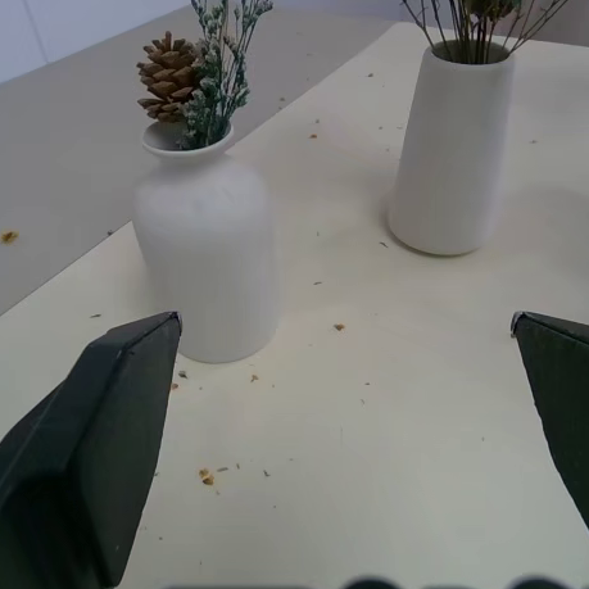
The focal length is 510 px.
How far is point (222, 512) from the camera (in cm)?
25.0
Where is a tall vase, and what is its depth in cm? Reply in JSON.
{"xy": [203, 216], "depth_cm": 25.2}
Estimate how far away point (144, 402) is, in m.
0.081
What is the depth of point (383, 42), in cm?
68.7
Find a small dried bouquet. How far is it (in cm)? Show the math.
Pixel: (198, 82)
Edge pixels: (152, 43), (245, 68)
Size in pixels = sqrt((245 - 152)^2 + (68 - 43)^2) = 96 px
Physical size: about 4.3 cm
Depth = focal length * physical size / size in pixels = 510 * 4.3 / 96 = 22.8 cm
